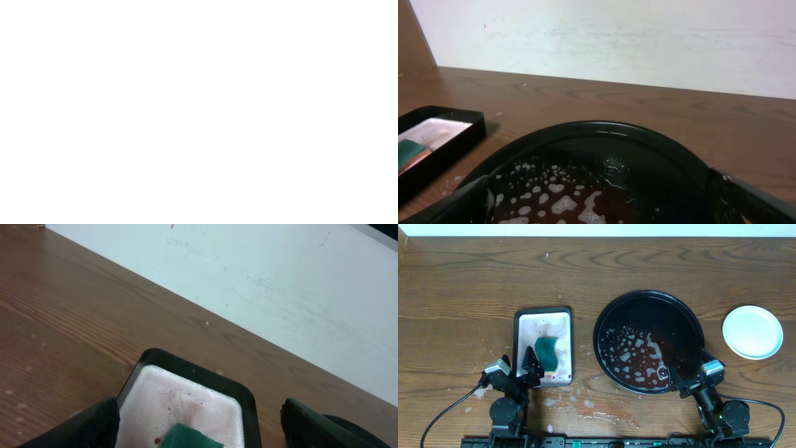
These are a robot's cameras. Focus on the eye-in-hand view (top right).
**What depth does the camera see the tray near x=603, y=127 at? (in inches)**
Roughly 16.2 inches from the viewpoint.

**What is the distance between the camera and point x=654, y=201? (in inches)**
It's roughly 11.1 inches from the lens.

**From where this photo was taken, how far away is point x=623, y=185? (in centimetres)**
About 30.6 centimetres.

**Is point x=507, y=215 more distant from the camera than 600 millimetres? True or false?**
false

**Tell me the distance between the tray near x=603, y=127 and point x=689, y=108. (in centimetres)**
Around 21.7 centimetres.

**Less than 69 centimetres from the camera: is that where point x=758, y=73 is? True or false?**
true

